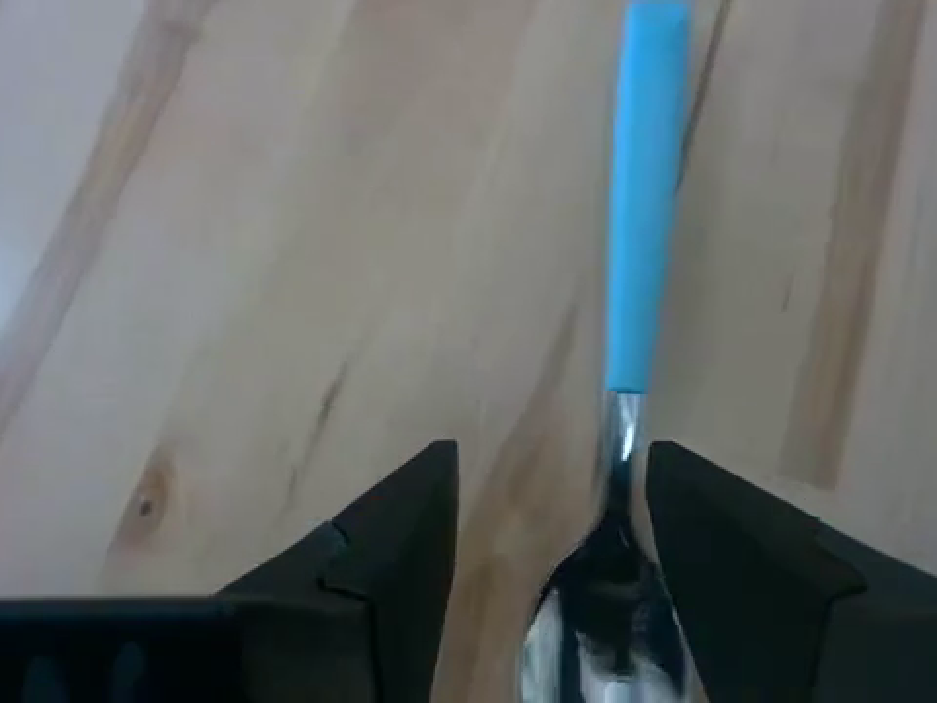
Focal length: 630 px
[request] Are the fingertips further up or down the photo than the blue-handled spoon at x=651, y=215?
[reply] Down
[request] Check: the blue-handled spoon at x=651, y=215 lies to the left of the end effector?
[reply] Nope
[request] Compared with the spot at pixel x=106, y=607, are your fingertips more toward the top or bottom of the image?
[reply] Top
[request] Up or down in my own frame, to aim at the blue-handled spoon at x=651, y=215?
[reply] Up
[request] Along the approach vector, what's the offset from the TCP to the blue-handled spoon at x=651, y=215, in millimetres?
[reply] 35 millimetres
